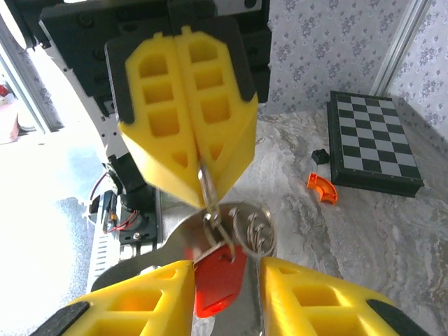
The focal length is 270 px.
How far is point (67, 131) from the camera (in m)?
0.753
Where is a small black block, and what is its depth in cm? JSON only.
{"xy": [320, 157], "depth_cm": 66.6}
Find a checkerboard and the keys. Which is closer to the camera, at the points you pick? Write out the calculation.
Checkerboard: pixel (375, 140), depth: about 67.2 cm
Keys: pixel (223, 279), depth: about 10.4 cm
Comparison: 10.4 < 67.2
Closer: keys
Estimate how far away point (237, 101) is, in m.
0.098
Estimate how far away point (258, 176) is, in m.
0.640
